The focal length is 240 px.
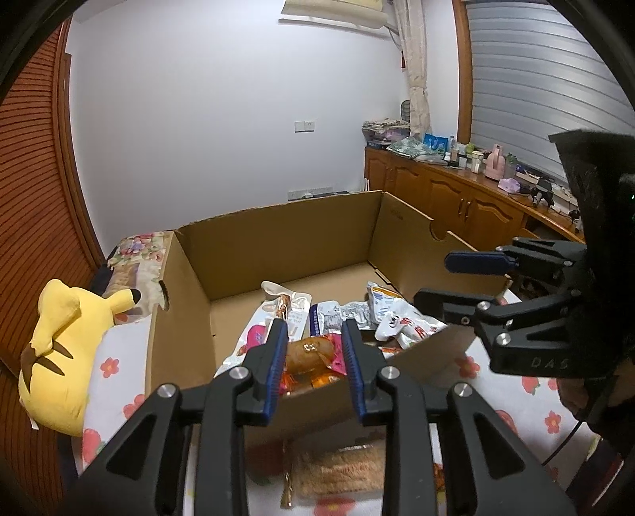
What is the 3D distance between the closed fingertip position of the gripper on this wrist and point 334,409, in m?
0.077

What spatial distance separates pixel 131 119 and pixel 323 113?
5.223ft

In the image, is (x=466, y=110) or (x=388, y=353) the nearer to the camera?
(x=388, y=353)

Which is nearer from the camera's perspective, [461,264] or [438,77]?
[461,264]

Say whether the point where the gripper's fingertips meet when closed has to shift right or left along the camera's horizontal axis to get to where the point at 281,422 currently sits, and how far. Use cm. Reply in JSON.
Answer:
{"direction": "left", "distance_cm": 2.2}

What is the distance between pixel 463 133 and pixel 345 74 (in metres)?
1.104

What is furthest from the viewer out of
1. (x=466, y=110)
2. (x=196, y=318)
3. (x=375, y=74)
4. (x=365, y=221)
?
(x=375, y=74)

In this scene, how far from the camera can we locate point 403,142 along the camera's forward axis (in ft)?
5.605

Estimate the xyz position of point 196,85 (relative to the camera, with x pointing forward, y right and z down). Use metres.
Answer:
(1.287, -0.886, -1.327)

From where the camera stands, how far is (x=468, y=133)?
143.7 centimetres

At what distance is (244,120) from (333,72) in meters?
0.864

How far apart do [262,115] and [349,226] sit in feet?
5.730

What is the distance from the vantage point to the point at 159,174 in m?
1.547

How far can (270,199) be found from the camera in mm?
2056

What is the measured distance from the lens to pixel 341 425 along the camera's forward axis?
0.654 ft

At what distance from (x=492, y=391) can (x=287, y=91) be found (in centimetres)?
210.1

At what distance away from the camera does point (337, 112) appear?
182.2 cm

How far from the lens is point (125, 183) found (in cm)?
144.2

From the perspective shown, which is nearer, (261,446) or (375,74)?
(261,446)

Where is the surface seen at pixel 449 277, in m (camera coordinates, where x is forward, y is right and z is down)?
(0.258, 0.159, 0.017)

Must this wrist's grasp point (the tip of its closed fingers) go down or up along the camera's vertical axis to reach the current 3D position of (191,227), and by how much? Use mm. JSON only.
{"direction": "up", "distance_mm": 80}

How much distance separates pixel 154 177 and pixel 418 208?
81.50 inches

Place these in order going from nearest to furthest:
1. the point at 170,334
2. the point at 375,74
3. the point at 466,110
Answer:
the point at 170,334 → the point at 466,110 → the point at 375,74

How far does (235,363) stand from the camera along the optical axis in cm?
22.0

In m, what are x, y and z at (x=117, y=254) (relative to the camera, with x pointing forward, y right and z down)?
(0.921, -0.991, -0.044)

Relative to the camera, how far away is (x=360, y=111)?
1875mm

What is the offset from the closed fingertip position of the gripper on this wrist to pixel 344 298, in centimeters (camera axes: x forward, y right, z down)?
(21.6, 4.2, 1.5)
